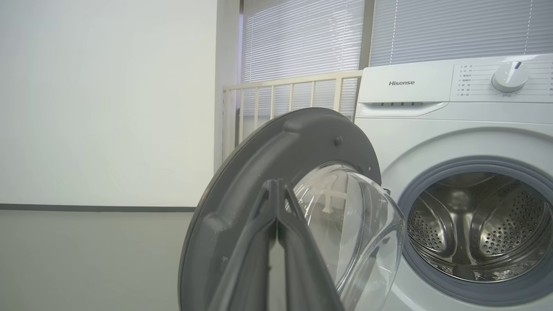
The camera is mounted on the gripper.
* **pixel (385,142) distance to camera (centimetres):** 50.1
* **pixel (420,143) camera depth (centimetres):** 46.4
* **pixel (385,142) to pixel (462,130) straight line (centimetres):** 14.9
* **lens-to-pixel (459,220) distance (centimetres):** 70.6
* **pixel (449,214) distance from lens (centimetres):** 72.0
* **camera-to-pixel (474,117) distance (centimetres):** 40.6
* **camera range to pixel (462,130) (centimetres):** 42.1
